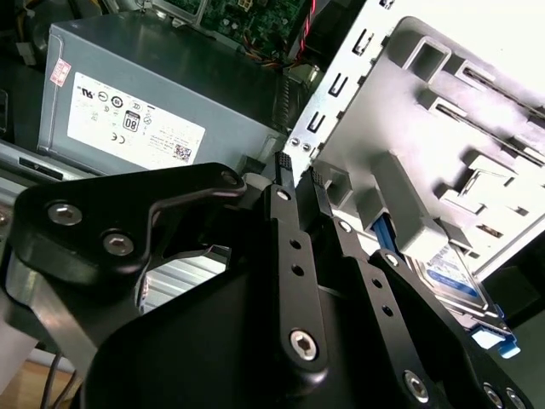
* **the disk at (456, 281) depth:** 32.0 centimetres
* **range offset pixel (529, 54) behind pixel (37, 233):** 25.0 centimetres
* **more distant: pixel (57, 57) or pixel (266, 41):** pixel (266, 41)
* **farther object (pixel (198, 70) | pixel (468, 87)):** pixel (468, 87)
